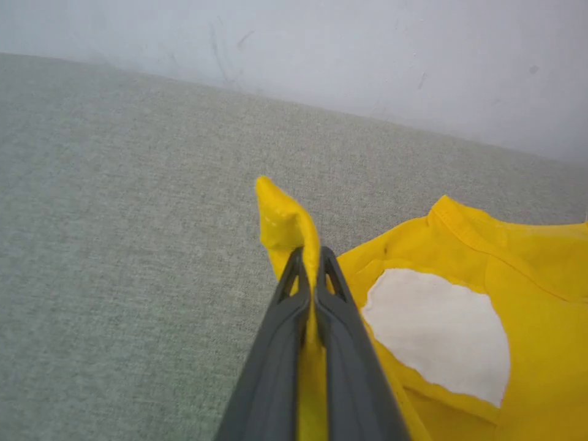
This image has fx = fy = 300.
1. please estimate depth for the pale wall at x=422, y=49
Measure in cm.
33.9cm.
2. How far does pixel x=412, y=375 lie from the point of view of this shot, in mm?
128mm.
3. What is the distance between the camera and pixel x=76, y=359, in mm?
130mm.
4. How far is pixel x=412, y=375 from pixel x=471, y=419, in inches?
1.2in.
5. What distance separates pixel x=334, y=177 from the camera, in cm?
21.6cm.
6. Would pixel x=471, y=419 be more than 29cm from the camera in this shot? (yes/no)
No.
